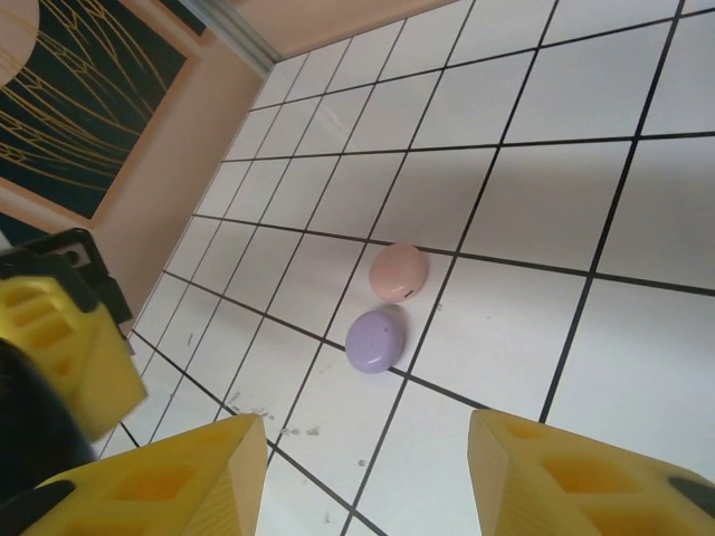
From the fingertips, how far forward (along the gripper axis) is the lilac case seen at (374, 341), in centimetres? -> 20.5 centimetres
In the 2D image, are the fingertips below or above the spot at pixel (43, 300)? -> below
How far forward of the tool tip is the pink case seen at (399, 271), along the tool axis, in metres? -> 0.243 metres
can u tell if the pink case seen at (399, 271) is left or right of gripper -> right
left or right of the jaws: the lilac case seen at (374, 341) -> right
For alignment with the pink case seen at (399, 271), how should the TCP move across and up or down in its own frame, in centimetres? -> right by 3.0 centimetres; down by 8.2 centimetres
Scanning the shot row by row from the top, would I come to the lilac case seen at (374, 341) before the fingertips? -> yes
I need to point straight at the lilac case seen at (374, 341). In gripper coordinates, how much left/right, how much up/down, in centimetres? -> right by 1.0 centimetres; down by 12.1 centimetres
